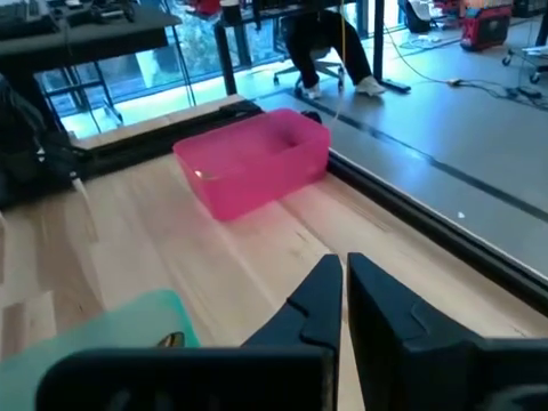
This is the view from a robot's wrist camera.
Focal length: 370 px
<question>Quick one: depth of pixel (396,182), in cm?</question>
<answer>Roughly 196.5 centimetres from the viewpoint.</answer>
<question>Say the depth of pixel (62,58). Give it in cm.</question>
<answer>Roughly 82.9 centimetres from the viewpoint.</answer>
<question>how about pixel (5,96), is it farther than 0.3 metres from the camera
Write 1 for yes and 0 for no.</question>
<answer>1</answer>
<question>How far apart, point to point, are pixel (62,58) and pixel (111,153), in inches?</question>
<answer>13.9 inches</answer>
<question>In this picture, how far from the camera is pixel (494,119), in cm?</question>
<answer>240.4 centimetres.</answer>
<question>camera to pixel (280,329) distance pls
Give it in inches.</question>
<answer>Looks like 2.5 inches.</answer>
